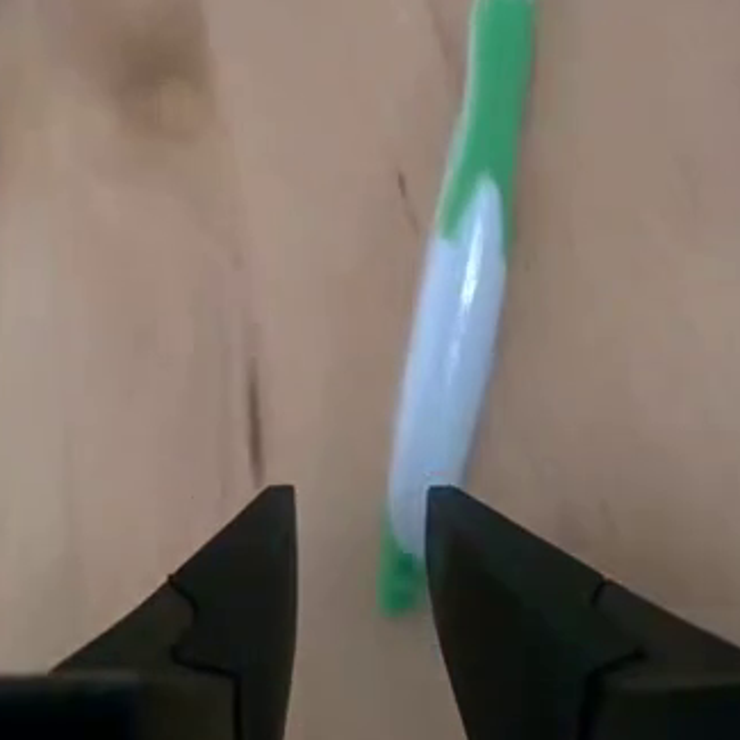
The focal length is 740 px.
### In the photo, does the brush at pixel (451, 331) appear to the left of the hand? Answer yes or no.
No

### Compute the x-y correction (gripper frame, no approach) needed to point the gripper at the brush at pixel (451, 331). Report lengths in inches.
Right: 0.6 inches, up: 0.9 inches

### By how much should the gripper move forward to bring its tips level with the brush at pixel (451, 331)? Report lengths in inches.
0.9 inches

